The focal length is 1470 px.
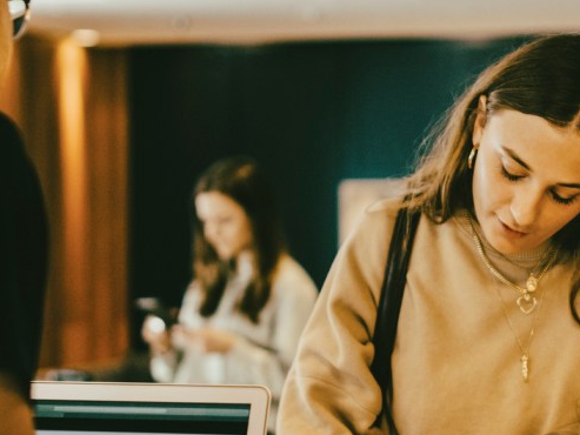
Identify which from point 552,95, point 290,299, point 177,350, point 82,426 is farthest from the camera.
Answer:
point 177,350

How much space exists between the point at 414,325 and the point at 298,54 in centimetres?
894

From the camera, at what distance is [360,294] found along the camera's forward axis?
7.29ft

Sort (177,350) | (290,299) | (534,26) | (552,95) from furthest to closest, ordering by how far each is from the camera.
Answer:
(534,26) → (177,350) → (290,299) → (552,95)

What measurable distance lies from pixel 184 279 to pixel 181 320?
17.6 feet

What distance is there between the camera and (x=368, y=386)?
2.16 metres

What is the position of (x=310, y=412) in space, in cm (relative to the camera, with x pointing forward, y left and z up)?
(217, -3, -29)

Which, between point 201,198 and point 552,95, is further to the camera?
point 201,198

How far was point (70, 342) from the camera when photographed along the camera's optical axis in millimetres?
10736

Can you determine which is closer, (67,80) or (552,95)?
(552,95)

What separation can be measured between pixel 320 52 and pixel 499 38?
132cm

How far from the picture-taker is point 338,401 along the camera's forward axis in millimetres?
2168

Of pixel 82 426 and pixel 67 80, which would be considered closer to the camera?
pixel 82 426

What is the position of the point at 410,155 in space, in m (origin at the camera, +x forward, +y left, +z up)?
(10.60, -0.86, 0.45)

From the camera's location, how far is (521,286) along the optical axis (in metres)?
2.18

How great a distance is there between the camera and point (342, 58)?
10.9m

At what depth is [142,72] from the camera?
11.4m

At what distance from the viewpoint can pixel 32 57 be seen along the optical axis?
10447 millimetres

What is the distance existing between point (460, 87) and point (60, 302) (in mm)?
8451

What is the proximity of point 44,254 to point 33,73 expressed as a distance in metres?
9.49

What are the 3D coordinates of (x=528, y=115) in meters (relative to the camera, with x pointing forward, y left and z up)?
(2.13, -0.35, 0.15)

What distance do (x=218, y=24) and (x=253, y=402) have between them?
8828mm

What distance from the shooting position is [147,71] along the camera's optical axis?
448 inches
